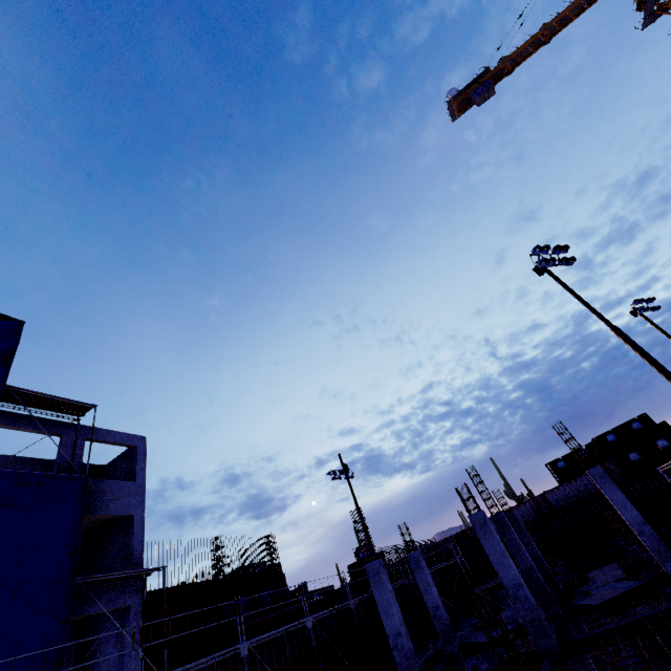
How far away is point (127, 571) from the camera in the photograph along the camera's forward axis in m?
14.8

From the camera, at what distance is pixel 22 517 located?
13.0m

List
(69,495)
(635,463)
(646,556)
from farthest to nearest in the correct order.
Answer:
1. (635,463)
2. (646,556)
3. (69,495)

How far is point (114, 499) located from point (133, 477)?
1.79m

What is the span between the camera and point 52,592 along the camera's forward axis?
1246 centimetres

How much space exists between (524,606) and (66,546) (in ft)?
57.1

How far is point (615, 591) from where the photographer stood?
13648 millimetres

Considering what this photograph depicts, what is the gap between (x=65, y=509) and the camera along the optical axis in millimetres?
14250

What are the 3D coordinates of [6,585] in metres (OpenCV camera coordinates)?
(-11.40, 8.68, 11.64)

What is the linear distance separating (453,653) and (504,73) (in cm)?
6293

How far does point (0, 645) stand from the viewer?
35.4 ft

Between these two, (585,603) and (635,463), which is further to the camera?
(635,463)

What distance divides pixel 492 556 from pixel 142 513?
692 inches

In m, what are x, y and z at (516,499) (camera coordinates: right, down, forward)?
(25.74, 23.35, 47.75)

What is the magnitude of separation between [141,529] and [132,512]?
1.04 meters

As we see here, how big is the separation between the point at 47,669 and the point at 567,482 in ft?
144

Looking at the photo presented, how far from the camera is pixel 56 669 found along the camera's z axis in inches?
451

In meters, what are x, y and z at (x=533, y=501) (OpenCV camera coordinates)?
(22.31, 18.76, 37.88)

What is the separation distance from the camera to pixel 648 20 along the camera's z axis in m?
39.9

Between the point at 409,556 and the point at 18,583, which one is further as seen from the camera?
the point at 409,556

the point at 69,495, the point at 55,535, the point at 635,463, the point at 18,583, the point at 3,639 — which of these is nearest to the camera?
the point at 3,639

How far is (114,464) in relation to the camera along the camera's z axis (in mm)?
21703

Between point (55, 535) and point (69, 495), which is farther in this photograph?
point (69, 495)
